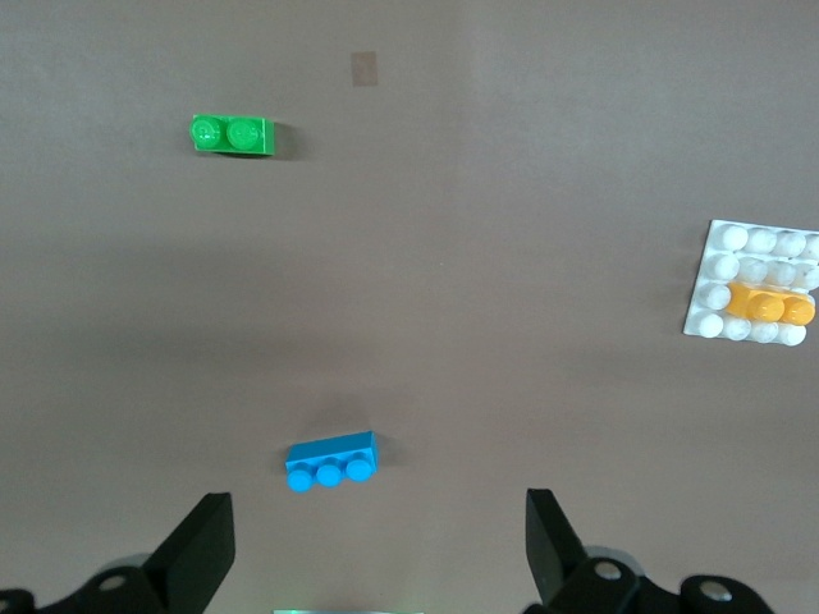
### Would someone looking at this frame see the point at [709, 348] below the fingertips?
No.

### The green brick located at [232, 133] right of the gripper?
No.

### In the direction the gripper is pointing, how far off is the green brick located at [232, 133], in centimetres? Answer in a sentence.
Counting only the direction the gripper points, the green brick located at [232, 133] is ahead of the jaw tips by 28.3 centimetres.

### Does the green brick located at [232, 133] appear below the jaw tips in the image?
No.

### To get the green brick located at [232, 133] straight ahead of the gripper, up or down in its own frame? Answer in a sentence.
In the tool frame, pointing straight at the green brick located at [232, 133] requires the gripper to move up.

